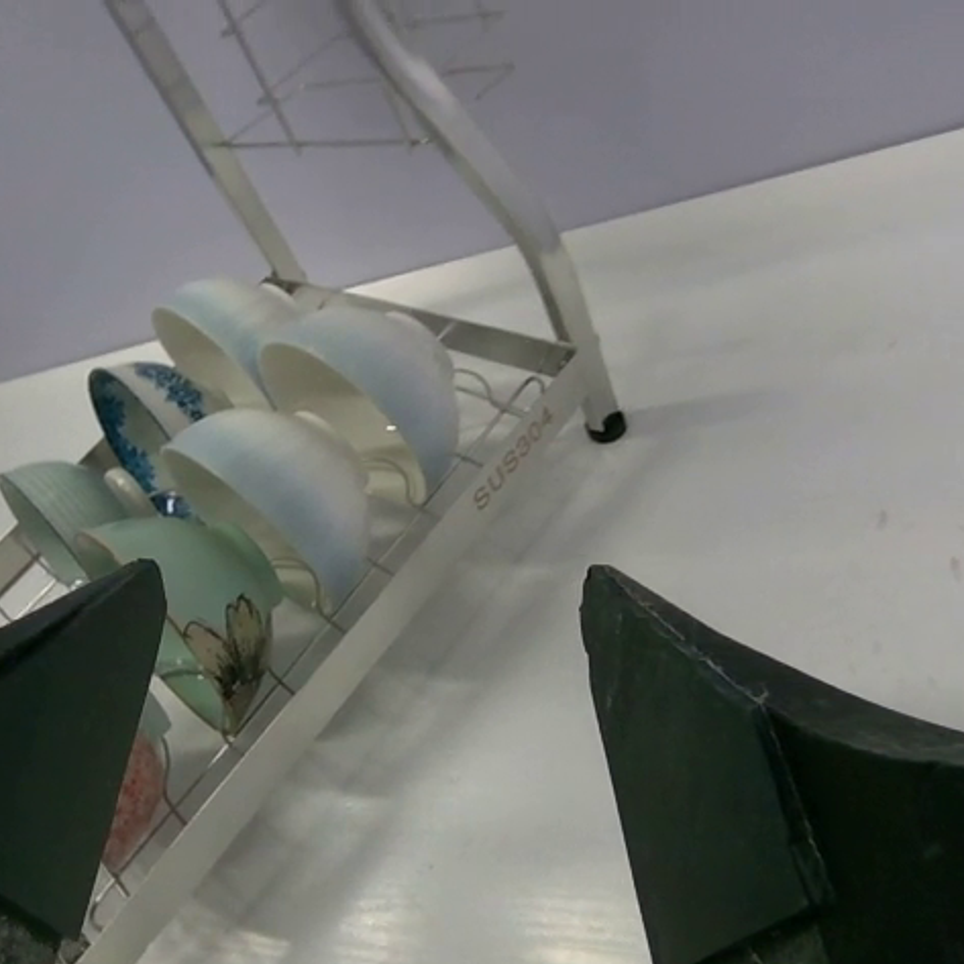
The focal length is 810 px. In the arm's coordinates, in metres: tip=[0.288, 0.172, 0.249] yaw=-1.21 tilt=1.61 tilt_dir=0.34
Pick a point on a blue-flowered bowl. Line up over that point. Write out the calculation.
Blue-flowered bowl: pixel (145, 402)
Where the gripper would land: (647, 914)
Gap right in the image ≈ -0.202 m
Gap up in the image ≈ 0.253 m
Image right, in the arm's axes = (cos(yaw), sin(yaw)) = (cos(-1.21), sin(-1.21)) = (0.353, -0.936)
Image up, in the arm's axes = (-sin(yaw), cos(yaw)) = (0.936, 0.353)
Move = gap right * image right + gap up * image up = -0.202 * (0.353, -0.936) + 0.253 * (0.936, 0.353) = (0.166, 0.278) m
Goal = tip + move = (0.288, 0.172) + (0.166, 0.278) = (0.454, 0.450) m
Distance to move = sqrt(0.166^2 + 0.278^2) = 0.324 m
Lined up before the move (within 0.02 m)? 0.324 >= 0.02, so no
